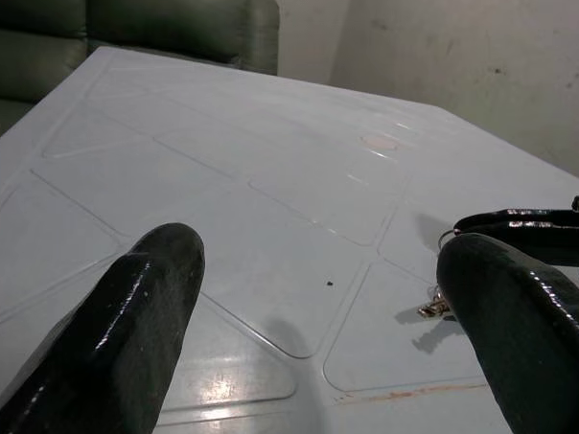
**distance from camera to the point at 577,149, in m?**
0.867 m from the camera.

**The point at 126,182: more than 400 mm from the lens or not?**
no

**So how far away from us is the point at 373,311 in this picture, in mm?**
Approximately 202 mm.

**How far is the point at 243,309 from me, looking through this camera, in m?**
That's 0.182 m.

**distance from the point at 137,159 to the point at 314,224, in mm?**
It's about 152 mm.

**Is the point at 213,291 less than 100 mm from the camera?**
no

